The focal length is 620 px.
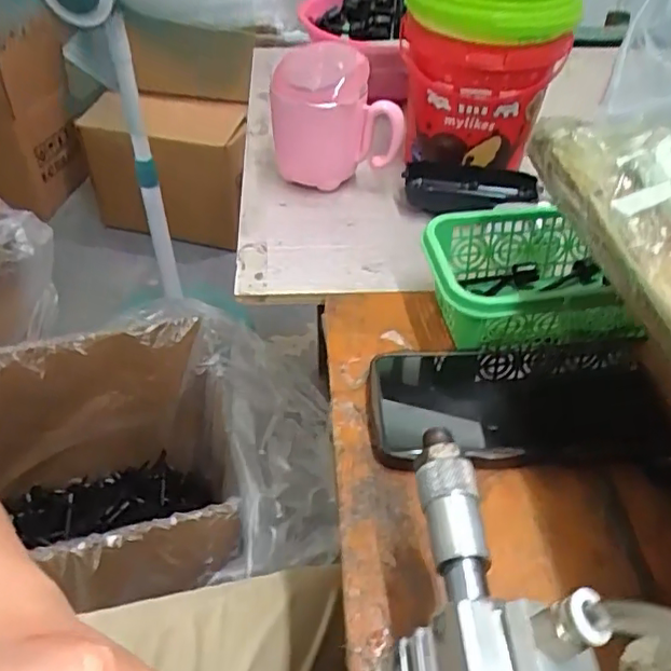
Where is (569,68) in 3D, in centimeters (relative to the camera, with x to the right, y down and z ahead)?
(29.6, -33.8, 78.2)

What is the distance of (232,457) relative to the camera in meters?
0.642

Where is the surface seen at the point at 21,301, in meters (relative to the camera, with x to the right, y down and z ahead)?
(-0.560, -0.060, 1.100)

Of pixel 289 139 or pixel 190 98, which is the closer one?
pixel 289 139

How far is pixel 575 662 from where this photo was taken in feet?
0.593

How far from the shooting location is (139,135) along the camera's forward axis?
108.1 centimetres

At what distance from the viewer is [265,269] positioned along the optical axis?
45.5 cm

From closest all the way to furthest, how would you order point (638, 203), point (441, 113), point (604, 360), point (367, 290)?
point (638, 203), point (604, 360), point (367, 290), point (441, 113)

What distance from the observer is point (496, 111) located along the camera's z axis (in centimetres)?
48.7

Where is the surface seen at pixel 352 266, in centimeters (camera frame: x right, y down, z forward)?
(1.3, -5.2, 47.1)

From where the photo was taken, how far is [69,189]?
1.797 meters

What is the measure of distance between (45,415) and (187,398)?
0.188 m

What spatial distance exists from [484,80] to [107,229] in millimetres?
1492

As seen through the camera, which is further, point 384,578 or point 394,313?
point 394,313

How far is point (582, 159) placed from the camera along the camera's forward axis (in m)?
0.308

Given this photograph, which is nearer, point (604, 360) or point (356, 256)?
point (604, 360)

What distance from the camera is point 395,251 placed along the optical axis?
0.478 metres

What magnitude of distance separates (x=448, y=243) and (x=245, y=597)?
292 mm

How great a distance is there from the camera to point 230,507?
593mm

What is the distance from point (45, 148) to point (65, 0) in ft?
3.124

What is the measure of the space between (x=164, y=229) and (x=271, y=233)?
0.835 m

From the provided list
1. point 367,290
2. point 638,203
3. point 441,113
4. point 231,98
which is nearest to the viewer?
point 638,203

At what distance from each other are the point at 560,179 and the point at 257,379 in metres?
0.466
